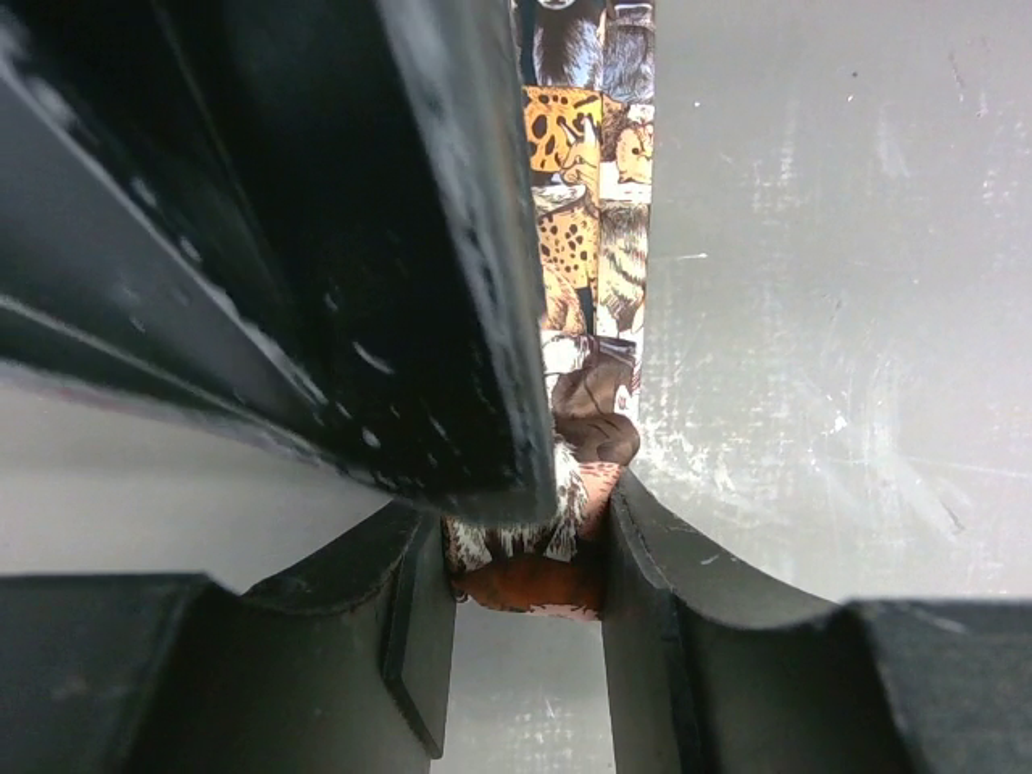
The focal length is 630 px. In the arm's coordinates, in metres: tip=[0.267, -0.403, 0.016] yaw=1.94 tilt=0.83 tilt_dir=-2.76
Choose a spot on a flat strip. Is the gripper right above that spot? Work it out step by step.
Flat strip: pixel (589, 242)
Where the gripper would land: (528, 467)
Gap right in the picture ≈ 0.013 m
Gap up in the picture ≈ 0.050 m
Picture right, in the arm's axes = (cos(yaw), sin(yaw)) = (cos(1.94), sin(1.94)) = (-0.361, 0.933)
Picture up, in the arm's axes = (-sin(yaw), cos(yaw)) = (-0.933, -0.361)
Move = gap right · picture right + gap up · picture up = 0.013 · (-0.361, 0.933) + 0.050 · (-0.933, -0.361) = (-0.051, -0.006) m
Target = tip + move = (0.267, -0.403) + (-0.051, -0.006) = (0.216, -0.409) m
Length of the move = √((-0.051)² + (-0.006)²) = 0.051 m
Lined up (within 0.02 m)? 0.051 ≥ 0.02, so no
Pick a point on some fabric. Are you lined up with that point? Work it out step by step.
Fabric: pixel (532, 557)
Where the gripper would land: (528, 467)
Gap right in the picture ≈ 0.001 m
Gap up in the picture ≈ -0.011 m
Picture right, in the arm's axes = (cos(yaw), sin(yaw)) = (cos(1.94), sin(1.94)) = (-0.361, 0.933)
Picture up, in the arm's axes = (-sin(yaw), cos(yaw)) = (-0.933, -0.361)
Move = gap right · picture right + gap up · picture up = 0.001 · (-0.361, 0.933) + (-0.011) · (-0.933, -0.361) = (0.010, 0.005) m
Target = tip + move = (0.267, -0.403) + (0.010, 0.005) = (0.277, -0.398) m
Length of the move = √(0.010² + 0.005²) = 0.011 m
Lined up (within 0.02 m)? 0.011 < 0.02, so yes
